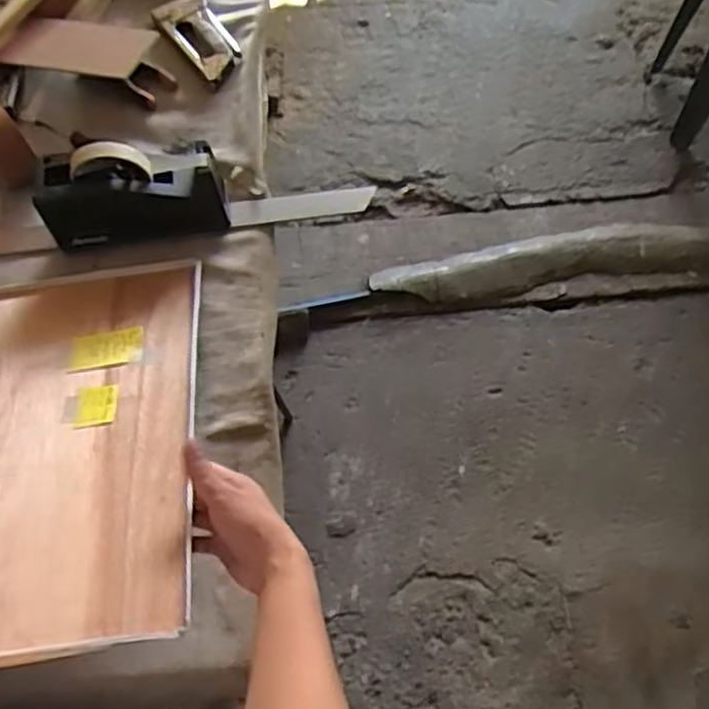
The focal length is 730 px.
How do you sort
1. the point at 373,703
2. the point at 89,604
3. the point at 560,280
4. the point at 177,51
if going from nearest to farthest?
the point at 89,604 → the point at 177,51 → the point at 373,703 → the point at 560,280

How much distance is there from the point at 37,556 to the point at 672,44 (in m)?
2.117

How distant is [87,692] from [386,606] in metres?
0.814

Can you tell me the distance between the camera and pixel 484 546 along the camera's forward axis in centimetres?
145.1

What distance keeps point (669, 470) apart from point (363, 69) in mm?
1346

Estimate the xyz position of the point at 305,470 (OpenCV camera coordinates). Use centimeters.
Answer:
(-10.3, 24.6, 154.5)

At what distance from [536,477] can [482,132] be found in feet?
3.257

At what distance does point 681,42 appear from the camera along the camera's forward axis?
2001mm

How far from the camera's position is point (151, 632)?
0.541 metres

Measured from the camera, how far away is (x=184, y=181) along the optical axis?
83.3 centimetres

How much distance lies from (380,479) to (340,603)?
10.29 inches

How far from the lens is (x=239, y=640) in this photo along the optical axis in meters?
0.676

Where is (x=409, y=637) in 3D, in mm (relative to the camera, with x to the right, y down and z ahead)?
(106, 536, 1378)

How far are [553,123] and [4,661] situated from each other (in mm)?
1856

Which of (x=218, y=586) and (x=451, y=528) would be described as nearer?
(x=218, y=586)

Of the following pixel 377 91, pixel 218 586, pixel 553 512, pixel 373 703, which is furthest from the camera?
pixel 377 91

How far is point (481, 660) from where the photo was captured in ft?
4.410

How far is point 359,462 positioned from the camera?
1.548 metres

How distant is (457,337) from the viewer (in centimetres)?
167.3

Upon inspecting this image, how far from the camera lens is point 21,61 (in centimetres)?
99.7

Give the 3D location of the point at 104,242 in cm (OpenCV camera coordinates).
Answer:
(-29.4, -13.2, 86.9)

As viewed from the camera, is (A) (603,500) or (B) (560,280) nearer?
(A) (603,500)

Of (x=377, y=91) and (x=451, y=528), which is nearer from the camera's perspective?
(x=451, y=528)
